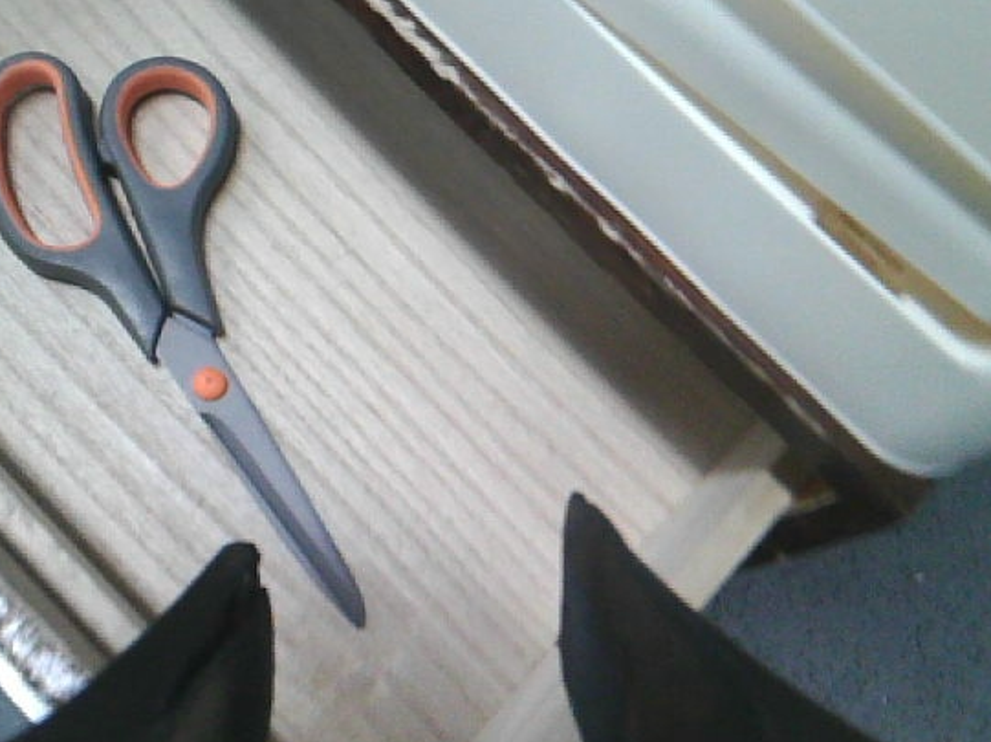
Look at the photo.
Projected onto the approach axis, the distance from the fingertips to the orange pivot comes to 13.6 cm.
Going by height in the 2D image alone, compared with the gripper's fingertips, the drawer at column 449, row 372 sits higher.
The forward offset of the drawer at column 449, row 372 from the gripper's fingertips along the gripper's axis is 15.6 cm.
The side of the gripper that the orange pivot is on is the left.
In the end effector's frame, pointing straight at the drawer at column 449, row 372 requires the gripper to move down.
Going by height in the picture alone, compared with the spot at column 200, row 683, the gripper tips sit higher.
